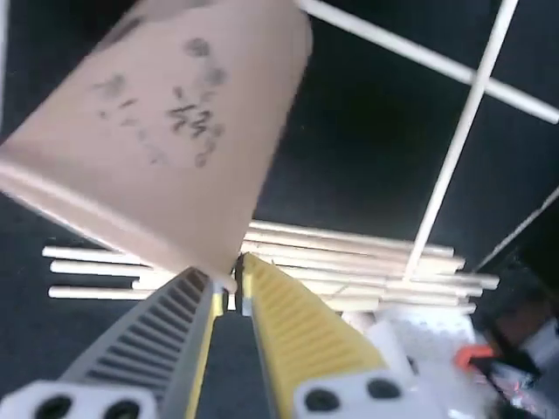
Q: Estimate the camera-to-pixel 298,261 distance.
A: Approx. 24.0 centimetres.
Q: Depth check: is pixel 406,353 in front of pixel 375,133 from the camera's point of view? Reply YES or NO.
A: NO.
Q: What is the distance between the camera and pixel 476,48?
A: Approx. 18.9 centimetres.
